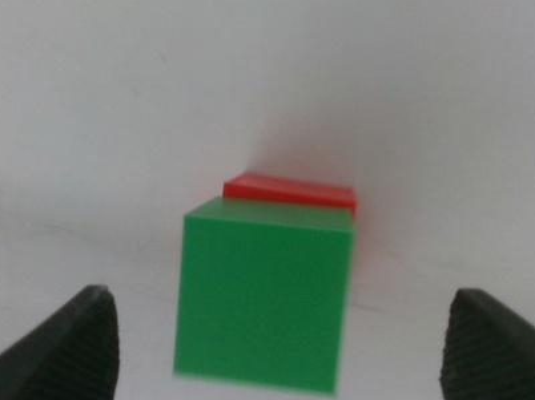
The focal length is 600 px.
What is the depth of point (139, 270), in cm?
26.8
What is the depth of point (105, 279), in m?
0.271
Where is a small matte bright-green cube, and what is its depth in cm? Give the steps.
Position in the image: (265, 249)
Edge pixels: (180, 286), (343, 301)
Size in the image = sqrt((343 - 180)**2 + (301 - 286)**2) = 164 px
Actual size ~ 4.4 cm
Distance from the camera = focal length * actual size / size in the image = 600 * 4.4 / 164 = 16.1 cm
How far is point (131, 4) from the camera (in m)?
0.256
